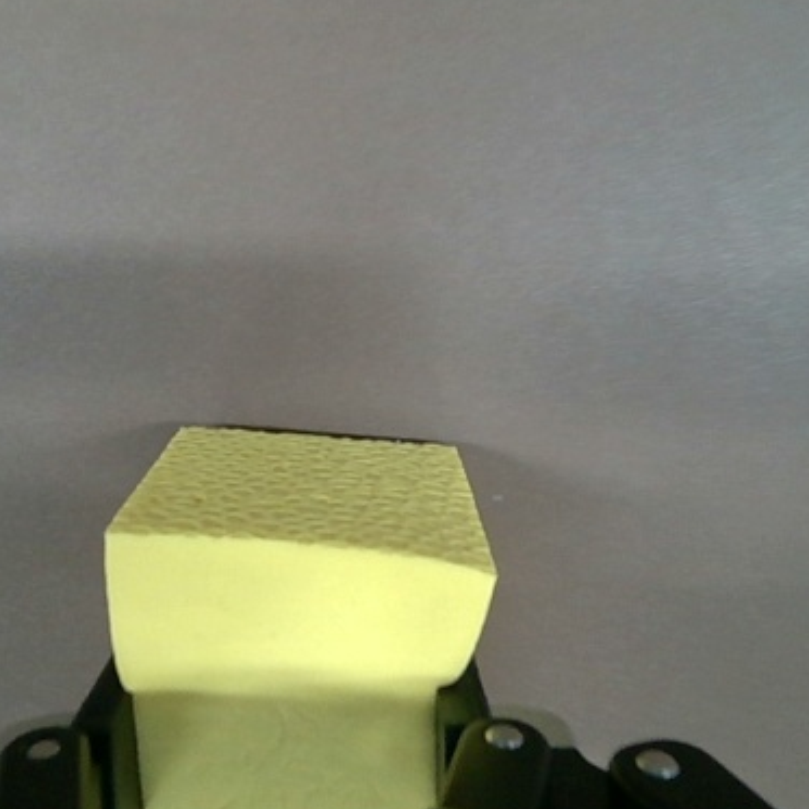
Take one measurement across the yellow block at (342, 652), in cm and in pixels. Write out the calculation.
Real size ≈ 5.5 cm
Edge pixels: (116, 652), (471, 652)
Size in pixels = 471 - 116 = 355 px
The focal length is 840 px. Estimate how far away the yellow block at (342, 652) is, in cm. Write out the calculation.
Depth = focal length × real size / size in pixels = 840 × 5.5 / 355 = 13.0 cm
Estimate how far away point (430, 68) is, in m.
0.184
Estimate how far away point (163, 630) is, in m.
0.129
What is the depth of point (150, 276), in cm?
19.2
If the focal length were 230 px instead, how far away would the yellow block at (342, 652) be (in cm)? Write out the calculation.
Depth = focal length × real size / size in pixels = 230 × 5.5 / 355 = 3.6 cm
